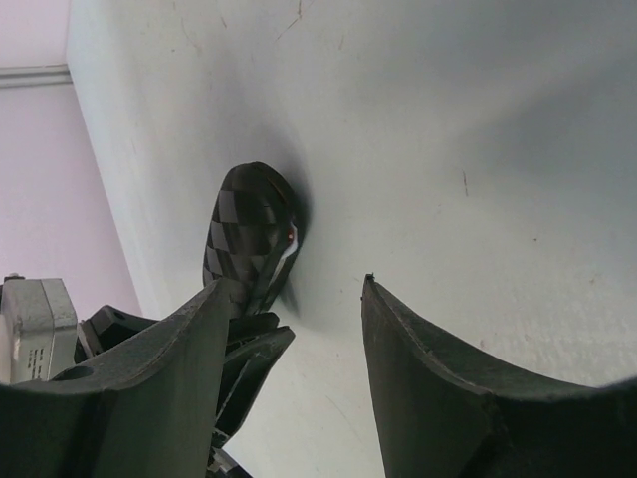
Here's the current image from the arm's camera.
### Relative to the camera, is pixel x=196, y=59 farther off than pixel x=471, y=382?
yes

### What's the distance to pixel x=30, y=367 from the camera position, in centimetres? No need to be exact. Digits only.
17

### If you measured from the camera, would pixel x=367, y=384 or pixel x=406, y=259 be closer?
pixel x=406, y=259

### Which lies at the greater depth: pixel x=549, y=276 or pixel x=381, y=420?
pixel x=549, y=276

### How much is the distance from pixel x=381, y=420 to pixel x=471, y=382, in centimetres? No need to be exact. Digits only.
6

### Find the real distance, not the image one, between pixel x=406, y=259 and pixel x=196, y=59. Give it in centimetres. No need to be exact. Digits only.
24

